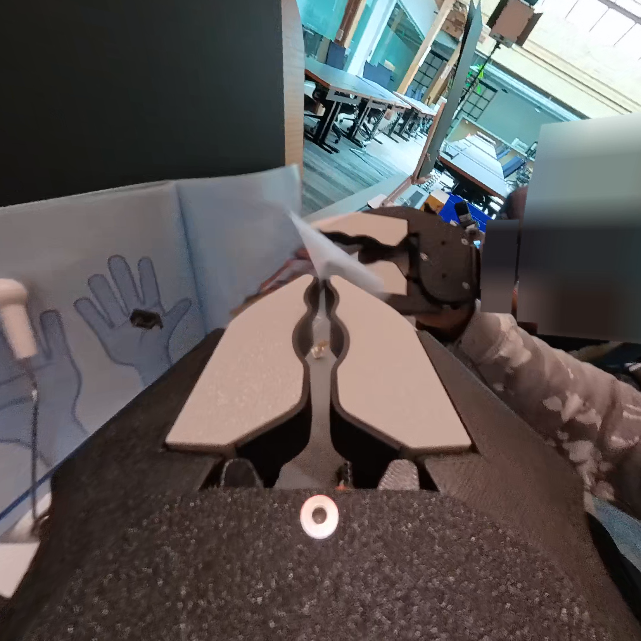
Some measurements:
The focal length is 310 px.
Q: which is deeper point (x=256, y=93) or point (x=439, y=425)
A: Point (x=256, y=93) is deeper.
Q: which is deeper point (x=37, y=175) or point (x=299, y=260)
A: Point (x=299, y=260) is deeper.
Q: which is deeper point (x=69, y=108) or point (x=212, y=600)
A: Point (x=69, y=108) is deeper.
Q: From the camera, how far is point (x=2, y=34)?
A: I'd say 8.7 cm.
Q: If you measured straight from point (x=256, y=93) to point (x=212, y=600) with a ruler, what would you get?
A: I'd say 23.0 cm.
